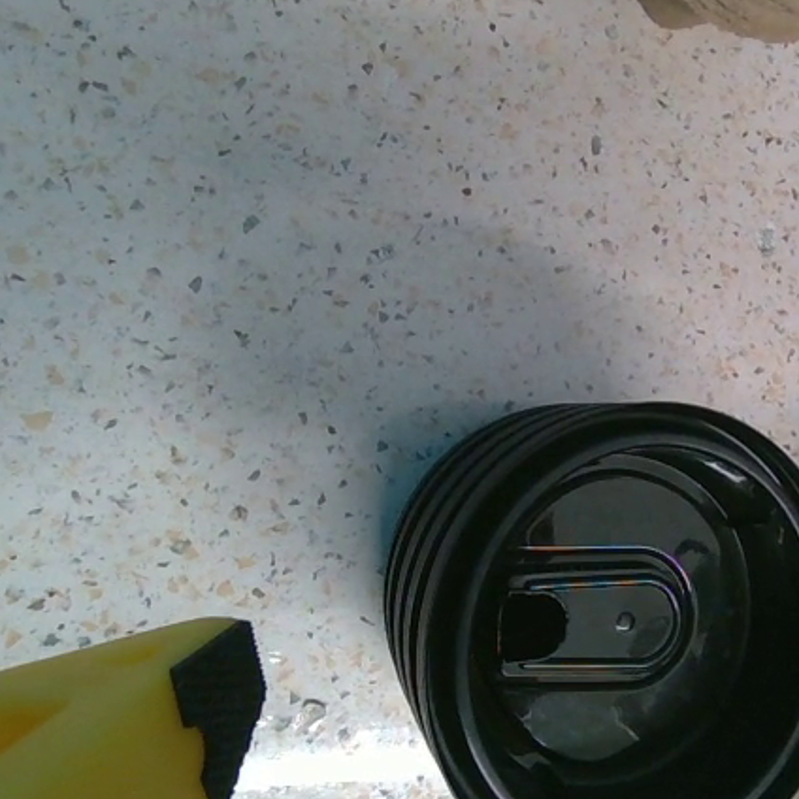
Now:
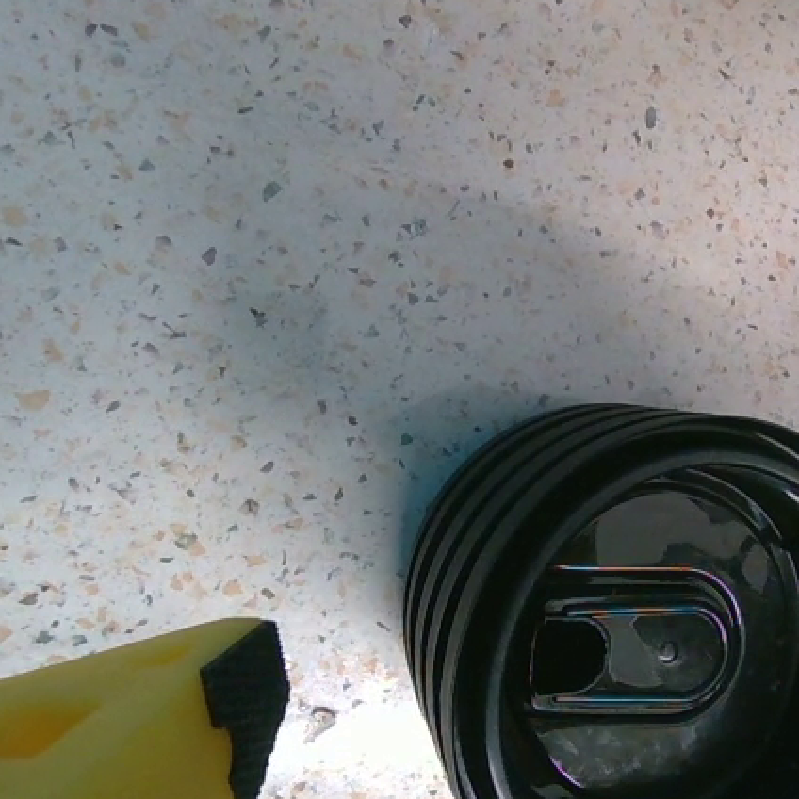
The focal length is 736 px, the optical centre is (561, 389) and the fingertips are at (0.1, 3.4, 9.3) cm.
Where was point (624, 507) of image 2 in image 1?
[579, 492]
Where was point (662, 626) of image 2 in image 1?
[618, 598]
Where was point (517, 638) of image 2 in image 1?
[481, 606]
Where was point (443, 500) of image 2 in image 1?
[416, 497]
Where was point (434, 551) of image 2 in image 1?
[407, 542]
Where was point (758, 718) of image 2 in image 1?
[713, 683]
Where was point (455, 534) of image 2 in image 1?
[425, 522]
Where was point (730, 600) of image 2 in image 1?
[680, 574]
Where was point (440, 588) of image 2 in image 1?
[412, 573]
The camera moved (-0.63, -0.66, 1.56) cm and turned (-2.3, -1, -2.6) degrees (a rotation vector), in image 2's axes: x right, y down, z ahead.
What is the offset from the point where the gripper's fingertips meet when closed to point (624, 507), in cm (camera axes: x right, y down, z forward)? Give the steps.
Same point in image 1: (579, 492)
Lens distortion: small
Corrected for the turn = (579, 492) rotated by (2.3, 1, 2.6) degrees = (588, 463)
Shift in y = 463 - 507 = -44 px
Pixels from centre = 463 - 389 = 74 px
Depth = (focal length · move down - pixels from centre · move ahead) / shift = (736 · (-0.66) - 74 · 1.56) / (-44) = (-485.76 - 115.44) / (-44) = -601.2 / (-44) = 13.7 cm
Right of the camera = (x - centre x) · depth / focal length = (624 - 561) · 13.7 / 736 = 1.2 cm
Down from the camera = (y - centre y) · depth / focal length = (507 - 389) · 13.7 / 736 = 2.2 cm
From the fingertips = (right, down, depth) - fingertips = (1.2, 2.2, 13.7) - (0.1, 3.4, 9.3) = (1.1, -1.2, 4.4) cm
Between the fingers? no
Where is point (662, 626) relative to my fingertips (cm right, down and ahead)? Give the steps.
Same point in image 1: (618, 598)
Lens distortion: small
Corrected for the turn = (618, 598) rotated by (2.3, 1, 2.6) degrees = (621, 569)
Shift in y = 569 - 626 = -57 px
Pixels from centre = 569 - 389 = 180 px
Depth = (focal length · move down - pixels from centre · move ahead) / shift = (736 · (-0.66) - 180 · 1.56) / (-57) = (-485.76 - 280.8) / (-57) = -766.56 / (-57) = 13.4 cm
Right of the camera = (x - centre x) · depth / focal length = (662 - 561) · 13.4 / 736 = 1.8 cm
Down from the camera = (y - centre y) · depth / focal length = (626 - 389) · 13.4 / 736 = 4.3 cm
From the fingertips = (right, down, depth) - fingertips = (1.8, 4.3, 13.4) - (0.1, 3.4, 9.3) = (1.7, 0.9, 4.1) cm
Between the fingers? no
